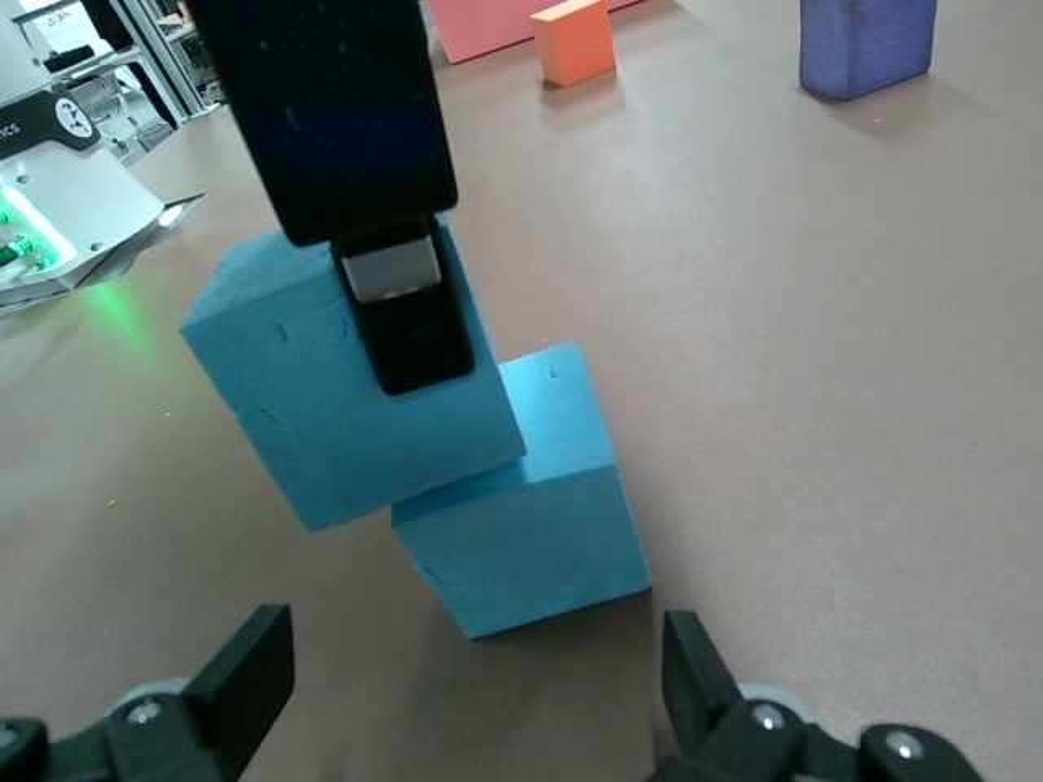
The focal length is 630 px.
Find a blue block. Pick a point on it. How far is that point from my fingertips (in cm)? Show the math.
Where the fingertips would meet: pixel (484, 623), depth ≈ 16.4 cm
Blue block: pixel (527, 541), depth ≈ 17.8 cm
Forward = object depth - fingertip depth = 17.8 - 16.4 = 1.4 cm
Right of the fingertips ≈ 1.1 cm
Down from the fingertips ≈ -1.8 cm
Straight-line distance = sqrt(forward^2 + right^2 + down^2) = sqrt(1.4^2 + 1.1^2 + (-1.8)^2) = 2.5 cm
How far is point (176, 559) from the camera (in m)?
0.273
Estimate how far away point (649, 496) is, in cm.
22.5
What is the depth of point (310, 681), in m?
0.209
